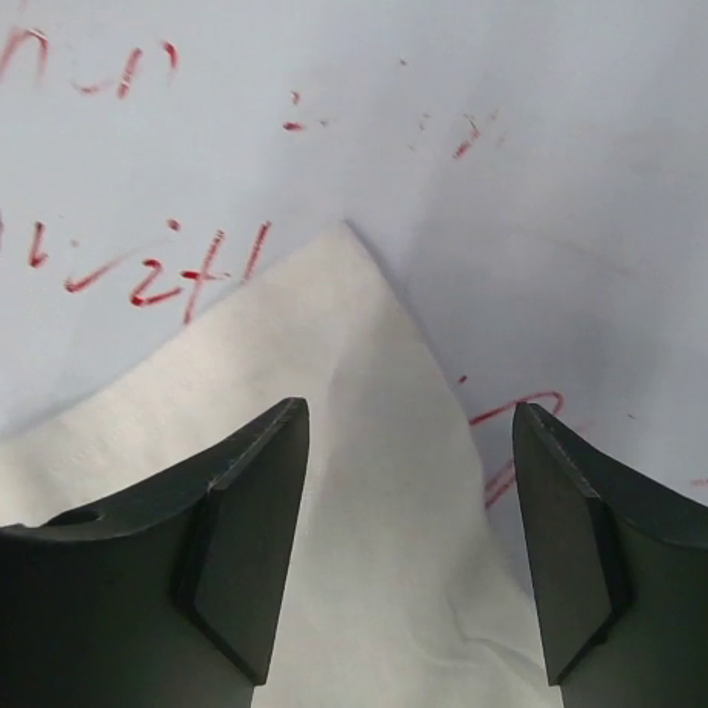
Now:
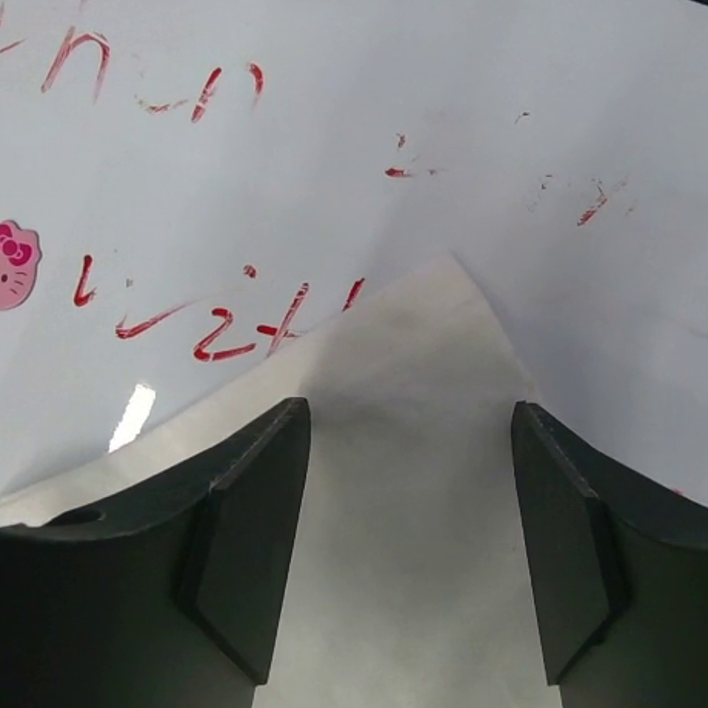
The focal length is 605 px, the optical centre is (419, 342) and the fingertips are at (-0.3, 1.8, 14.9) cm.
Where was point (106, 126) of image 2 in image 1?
[48, 110]
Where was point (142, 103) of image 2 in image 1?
[76, 86]
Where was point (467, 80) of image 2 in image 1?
[350, 37]
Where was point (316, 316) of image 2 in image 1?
[231, 260]
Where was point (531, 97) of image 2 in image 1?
[407, 46]
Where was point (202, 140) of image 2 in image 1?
[127, 114]
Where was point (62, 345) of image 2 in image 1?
[22, 303]
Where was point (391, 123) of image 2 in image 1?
[286, 83]
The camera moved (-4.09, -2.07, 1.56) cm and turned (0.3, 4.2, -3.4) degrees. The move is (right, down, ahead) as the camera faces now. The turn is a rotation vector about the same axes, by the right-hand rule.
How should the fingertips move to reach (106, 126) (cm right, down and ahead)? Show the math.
Same point in image 1: (48, 110)
Lens distortion: small
Without the rotation = (48, 110) rotated by (-0.3, -4.2, 3.4) degrees = (0, 78)
Parallax in x = 0 - 106 = -106 px
Pixels from centre = 0 - 419 = -419 px
Depth = (focal length * move right - pixels from centre * move ahead) / parallax = (605 * (-4.09) - (-419) * 1.56) / (-106) = (-2474.45 - (-653.64)) / (-106) = -1820.81 / (-106) = 17.2 cm
Right of the camera = (x - centre x) * depth / focal length = (106 - 419) * 17.2 / 605 = -8.9 cm
Down from the camera = (y - centre y) * depth / focal length = (126 - 342) * 17.2 / 605 = -6.1 cm
From the fingertips = (right, down, depth) - fingertips = (-8.9, -6.1, 17.2) - (-0.3, 1.8, 14.9) = (-8.6, -7.9, 2.3) cm
Would closing now pinch that exact spot? no
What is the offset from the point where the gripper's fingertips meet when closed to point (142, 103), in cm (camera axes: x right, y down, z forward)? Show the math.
Same point in image 1: (76, 86)
Lens distortion: small
Without the rotation = (76, 86) rotated by (-0.3, -4.2, 3.4) degrees = (32, 56)
Parallax in x = 32 - 142 = -110 px
Pixels from centre = 32 - 419 = -387 px
Depth = (focal length * move right - pixels from centre * move ahead) / parallax = (605 * (-4.09) - (-387) * 1.56) / (-110) = (-2474.45 - (-603.72)) / (-110) = -1870.73 / (-110) = 17.0 cm
Right of the camera = (x - centre x) * depth / focal length = (142 - 419) * 17.0 / 605 = -7.8 cm
Down from the camera = (y - centre y) * depth / focal length = (103 - 342) * 17.0 / 605 = -6.7 cm
From the fingertips = (right, down, depth) - fingertips = (-7.8, -6.7, 17.0) - (-0.3, 1.8, 14.9) = (-7.5, -8.5, 2.1) cm
Would closing now pinch that exact spot? no
